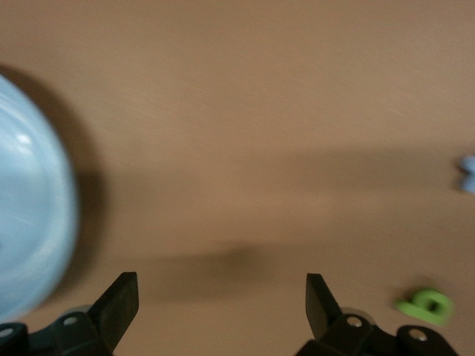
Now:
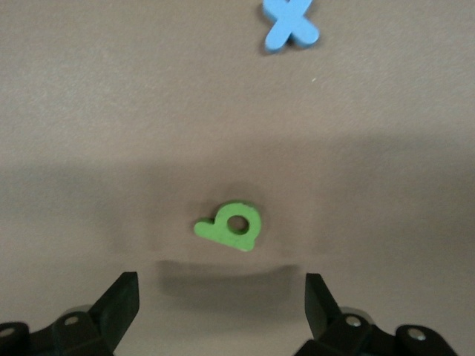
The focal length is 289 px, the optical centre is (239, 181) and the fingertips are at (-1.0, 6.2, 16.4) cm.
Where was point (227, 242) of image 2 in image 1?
[425, 318]
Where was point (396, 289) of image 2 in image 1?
out of view
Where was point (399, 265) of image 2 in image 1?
out of view
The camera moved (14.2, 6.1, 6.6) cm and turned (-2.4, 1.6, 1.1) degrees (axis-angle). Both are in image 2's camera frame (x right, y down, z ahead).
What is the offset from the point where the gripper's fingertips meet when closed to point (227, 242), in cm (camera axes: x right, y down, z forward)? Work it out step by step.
In image 1: (425, 318)
Lens distortion: small
With the camera's turn undone = (425, 318) rotated by (2.4, -1.6, -1.1) degrees = (413, 298)
Disparity in x = 413 - 227 = 186 px
Pixels from centre = 413 - 239 = 174 px
Depth = (focal length × move right - pixels from centre × move ahead) / disparity = (289 × 14.2 - 174 × 6.6) / 186 = (4103.8 - 1148.4) / 186 = 2955.4 / 186 = 15.9 cm
Right of the camera = (x - centre x) × depth / focal length = (227 - 239) × 15.9 / 289 = -0.7 cm
Down from the camera = (y - centre y) × depth / focal length = (242 - 181) × 15.9 / 289 = 3.4 cm
From the fingertips = (right, down, depth) - fingertips = (-0.7, 3.4, 15.9) - (-1.0, 6.2, 16.4) = (0.3, -2.8, -0.5) cm
Between the fingers? no
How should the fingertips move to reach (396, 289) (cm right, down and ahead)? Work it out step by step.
In image 1: out of view, so can't triangulate
Depth ≈ 15.8 cm
Right of the camera ≈ 8.7 cm
Down from the camera ≈ 6.0 cm
From the fingertips = (right, down, depth) - fingertips = (8.7, 6.0, 15.8) - (-1.0, 6.2, 16.4) = (9.7, -0.2, -0.6) cm
Between the fingers? no
